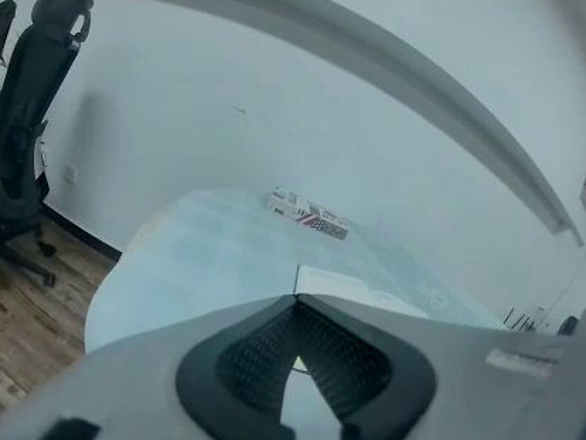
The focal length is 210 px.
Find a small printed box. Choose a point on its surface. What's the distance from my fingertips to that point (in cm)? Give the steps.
Where the fingertips would meet: at (301, 291), depth ≈ 11.0 cm
Small printed box: at (285, 203), depth ≈ 61.2 cm
Ahead = object depth - fingertip depth = 61.2 - 11.0 = 50.2 cm
Right of the fingertips ≈ -1.2 cm
Down from the fingertips ≈ -2.7 cm
Straight-line distance = √(ahead² + right² + down²) = √(50.2² + (-1.2)² + (-2.7)²) = 50.3 cm
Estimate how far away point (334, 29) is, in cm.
77.1
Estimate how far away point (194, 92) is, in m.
0.809
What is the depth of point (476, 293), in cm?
114.4
